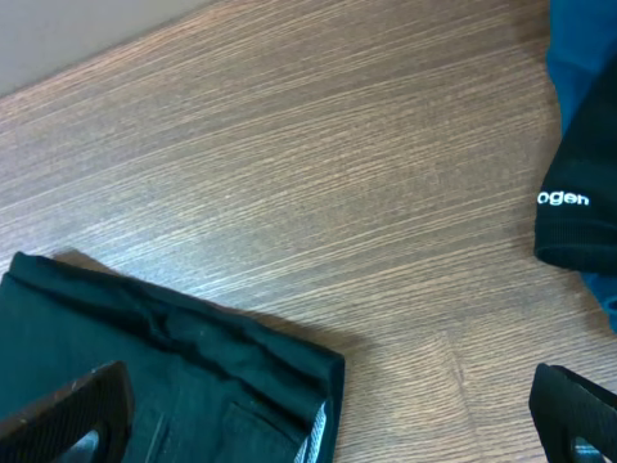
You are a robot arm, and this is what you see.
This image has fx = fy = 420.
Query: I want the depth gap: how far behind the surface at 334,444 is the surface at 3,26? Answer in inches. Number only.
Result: 2.2
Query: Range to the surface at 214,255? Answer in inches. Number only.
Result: 11.4
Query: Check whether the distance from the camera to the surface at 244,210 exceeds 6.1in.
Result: Yep.
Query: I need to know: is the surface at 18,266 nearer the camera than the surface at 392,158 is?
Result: Nope.
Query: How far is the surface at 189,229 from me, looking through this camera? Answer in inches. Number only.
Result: 11.7
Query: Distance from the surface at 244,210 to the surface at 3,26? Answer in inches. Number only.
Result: 8.2
